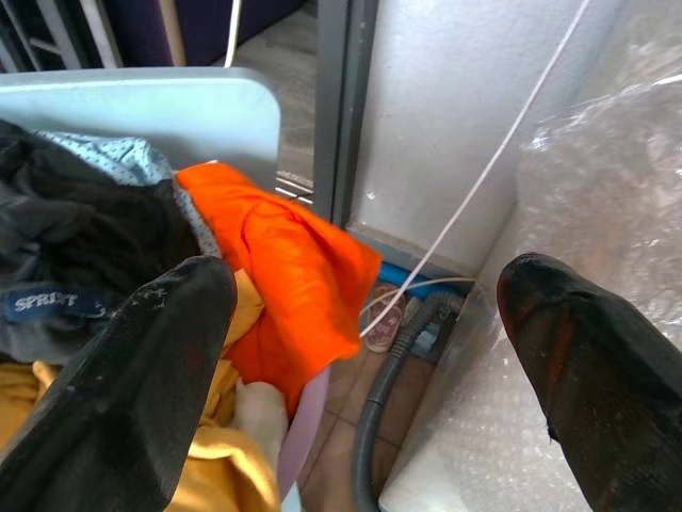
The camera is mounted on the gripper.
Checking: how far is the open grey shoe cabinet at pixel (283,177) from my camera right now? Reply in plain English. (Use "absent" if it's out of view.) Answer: absent
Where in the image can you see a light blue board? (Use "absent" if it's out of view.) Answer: (160,102)
